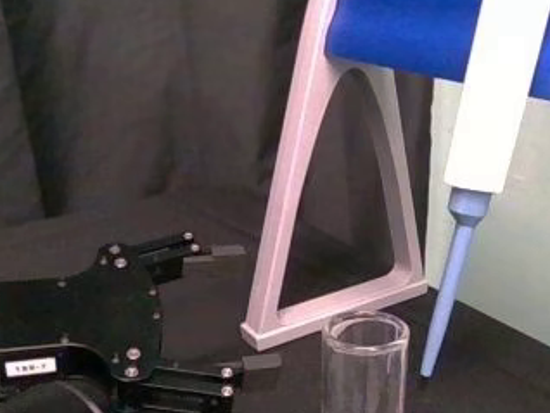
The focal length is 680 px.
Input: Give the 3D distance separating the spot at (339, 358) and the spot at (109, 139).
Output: 65.2 centimetres
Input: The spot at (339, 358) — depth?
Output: 13.8 centimetres
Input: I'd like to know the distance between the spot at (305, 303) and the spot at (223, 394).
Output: 23.5 centimetres
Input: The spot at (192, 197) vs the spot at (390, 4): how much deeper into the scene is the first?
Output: 37.2 centimetres
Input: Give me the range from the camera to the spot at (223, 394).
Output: 30.7 centimetres
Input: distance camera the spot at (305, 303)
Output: 53.8 centimetres
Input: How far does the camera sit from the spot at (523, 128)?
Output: 83.3 centimetres
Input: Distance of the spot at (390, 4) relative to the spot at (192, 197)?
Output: 41.9 centimetres
